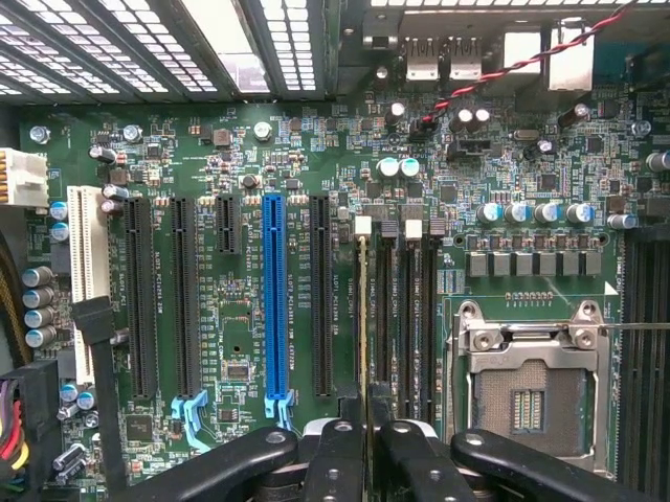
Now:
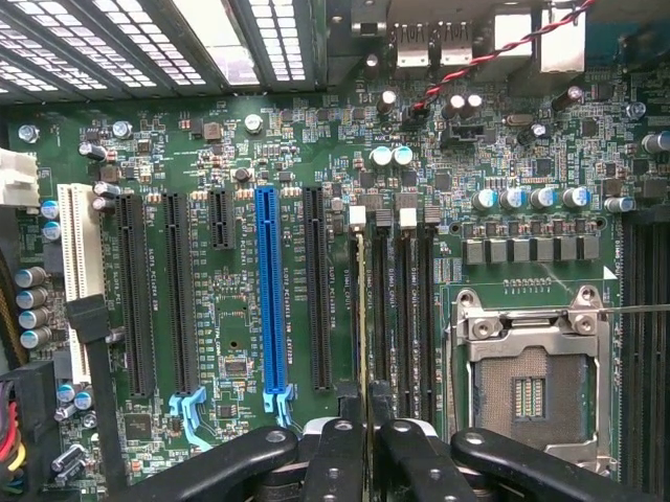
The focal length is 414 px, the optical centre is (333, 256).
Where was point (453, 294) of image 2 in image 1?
[456, 305]
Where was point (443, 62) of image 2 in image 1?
[452, 76]
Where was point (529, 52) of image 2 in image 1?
[537, 70]
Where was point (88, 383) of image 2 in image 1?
[91, 383]
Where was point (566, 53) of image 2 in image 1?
[574, 72]
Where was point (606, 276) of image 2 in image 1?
[607, 292]
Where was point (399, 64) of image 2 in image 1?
[409, 77]
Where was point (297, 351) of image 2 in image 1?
[299, 358]
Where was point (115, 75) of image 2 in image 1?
[128, 81]
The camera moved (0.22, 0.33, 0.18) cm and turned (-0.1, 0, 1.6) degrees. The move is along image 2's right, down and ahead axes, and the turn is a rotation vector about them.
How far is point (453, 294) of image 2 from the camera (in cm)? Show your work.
Match in image 1: (456, 305)
Lens distortion: small
Without the rotation = (456, 305) rotated by (0.1, 0, -1.6) degrees = (457, 301)
Disparity in y = 301 - 294 = 7 px, too small to triangulate
Depth by eye ≈ 18.8 cm
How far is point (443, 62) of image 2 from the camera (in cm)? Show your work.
Match in image 1: (452, 76)
Lens distortion: small
Without the rotation = (452, 76) rotated by (0.1, 0, -1.6) degrees = (447, 72)
Disparity in y = 72 - 62 = 10 px
Pixels from centre = 72 - 256 = -184 px
Depth = (focal length × move down - pixels from centre × move ahead) / disparity = (414 × 0.33 - (-184) × 0.18) / 10 = (136.62 - (-33.12)) / 10 = 169.74 / 10 = 17.0 cm
